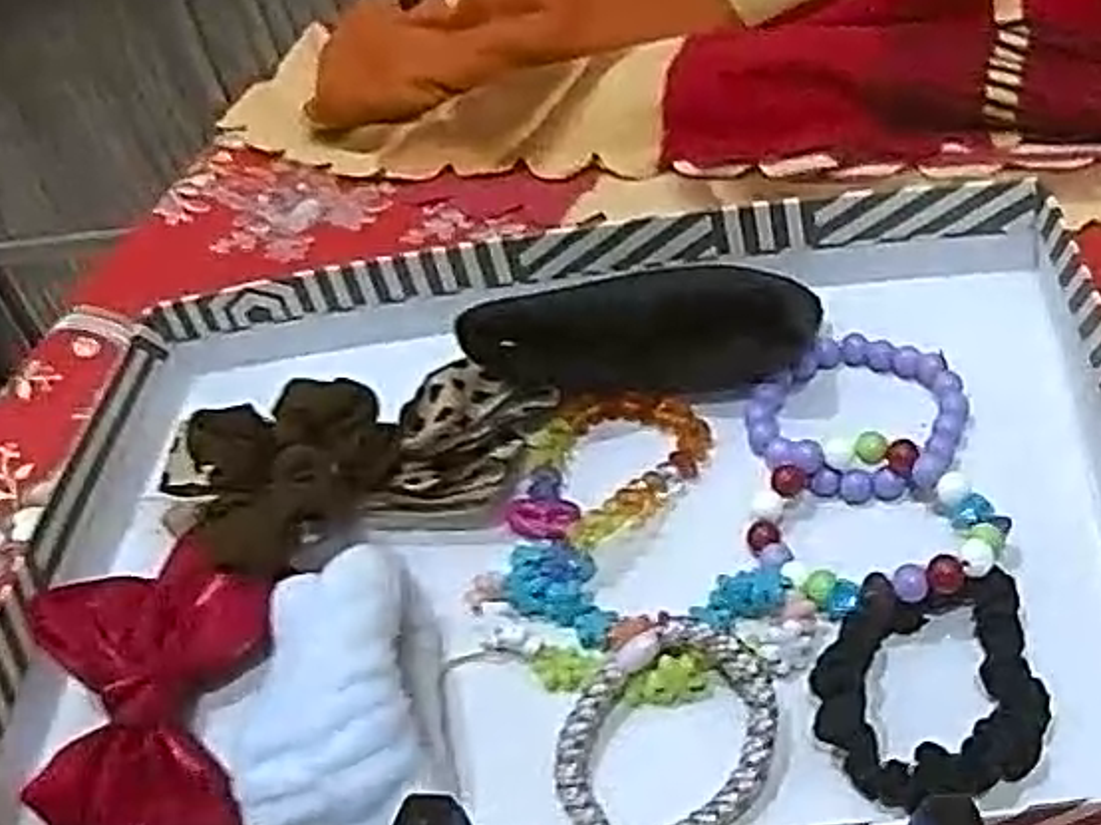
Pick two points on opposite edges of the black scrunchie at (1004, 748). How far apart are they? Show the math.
Real size ≈ 5.3 cm
Edge pixels: (816, 710), (1027, 661)
Apparent size = √((1027 − 816)² + (710 − 661)²) = 217 px
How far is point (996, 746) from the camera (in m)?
0.274
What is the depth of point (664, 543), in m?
0.348
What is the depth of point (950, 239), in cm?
39.6
